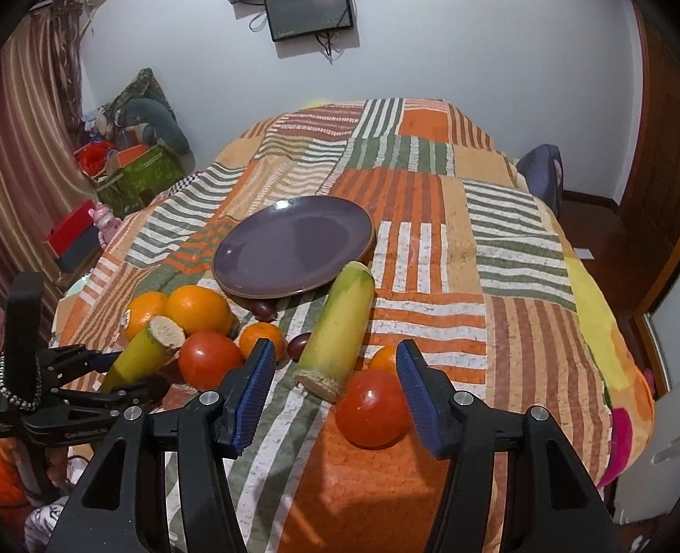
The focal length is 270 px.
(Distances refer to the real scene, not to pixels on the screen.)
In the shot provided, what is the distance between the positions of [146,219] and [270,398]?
1.389 ft

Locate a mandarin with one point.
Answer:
(262, 332)

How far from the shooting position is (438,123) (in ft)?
1.775

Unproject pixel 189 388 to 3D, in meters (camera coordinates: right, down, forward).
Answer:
(-0.123, 0.092, 0.184)

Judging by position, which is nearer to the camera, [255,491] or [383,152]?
[255,491]

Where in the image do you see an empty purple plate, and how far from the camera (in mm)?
(294,246), 313 mm

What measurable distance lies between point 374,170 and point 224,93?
1.305 meters

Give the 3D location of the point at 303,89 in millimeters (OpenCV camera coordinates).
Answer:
(-180, -963, 1150)

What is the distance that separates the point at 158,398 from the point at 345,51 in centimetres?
145.2

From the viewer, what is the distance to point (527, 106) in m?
0.982

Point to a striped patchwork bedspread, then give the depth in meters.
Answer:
(495, 270), 0.254 meters

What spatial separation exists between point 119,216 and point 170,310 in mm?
1651

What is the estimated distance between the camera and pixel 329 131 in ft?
1.853

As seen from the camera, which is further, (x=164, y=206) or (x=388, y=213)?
(x=164, y=206)

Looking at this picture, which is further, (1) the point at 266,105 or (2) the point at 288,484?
(1) the point at 266,105

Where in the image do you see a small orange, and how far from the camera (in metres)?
(384, 359), 0.177 metres

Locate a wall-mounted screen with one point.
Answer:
(308, 11)

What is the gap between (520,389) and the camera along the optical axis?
0.161 m

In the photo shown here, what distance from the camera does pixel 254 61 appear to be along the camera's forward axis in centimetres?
103.1

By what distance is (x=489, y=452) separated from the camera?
4.8 centimetres

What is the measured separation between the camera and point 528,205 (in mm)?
330

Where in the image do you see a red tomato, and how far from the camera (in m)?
[371,407], 0.134 m

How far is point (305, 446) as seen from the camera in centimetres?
14.1
